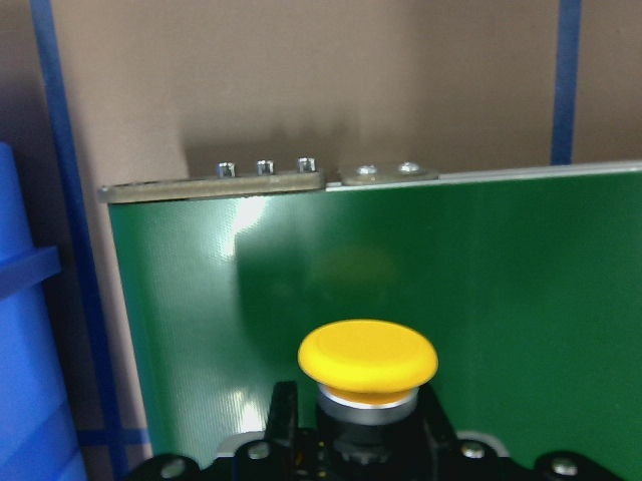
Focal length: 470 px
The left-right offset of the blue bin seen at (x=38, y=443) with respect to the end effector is 152 millimetres to the left.
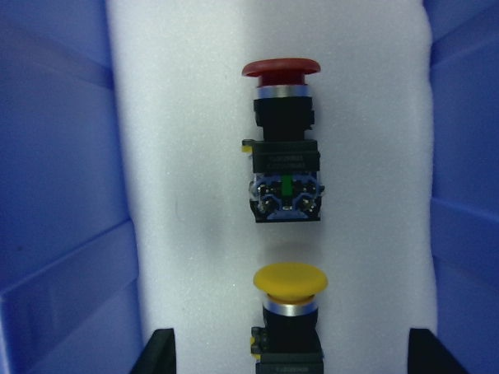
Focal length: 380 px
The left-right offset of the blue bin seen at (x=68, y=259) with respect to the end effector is 91 millimetres to the left.
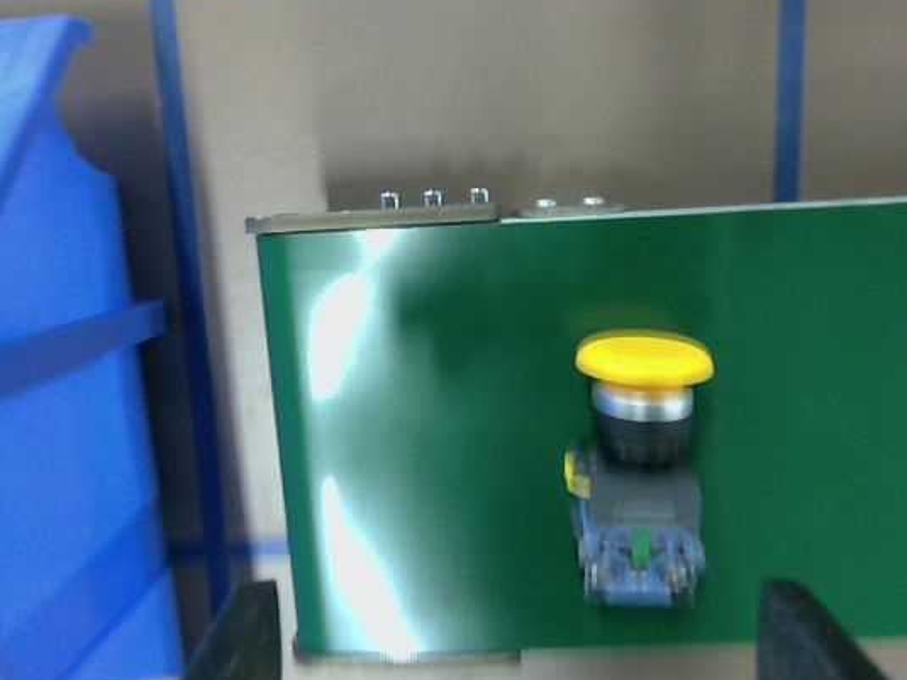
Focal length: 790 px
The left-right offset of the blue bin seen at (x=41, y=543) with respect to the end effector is 145 millimetres to the left.
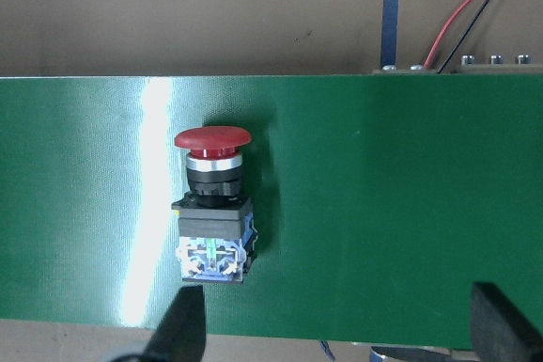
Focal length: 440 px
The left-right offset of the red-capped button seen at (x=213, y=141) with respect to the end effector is 57 millimetres to the left.
